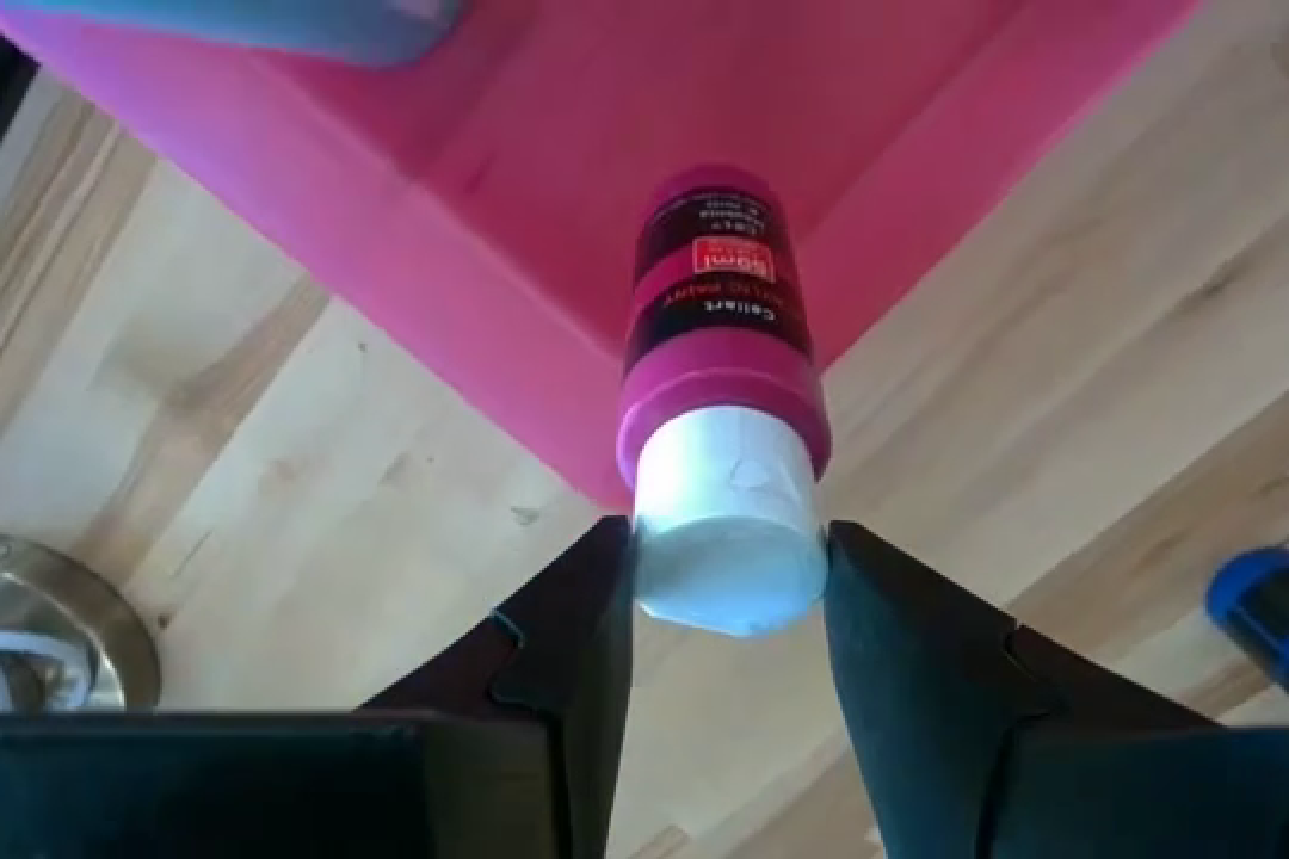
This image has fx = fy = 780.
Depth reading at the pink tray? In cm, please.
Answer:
Around 21.0 cm
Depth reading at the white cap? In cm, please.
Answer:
Around 10.0 cm
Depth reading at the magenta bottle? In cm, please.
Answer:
Around 10.9 cm
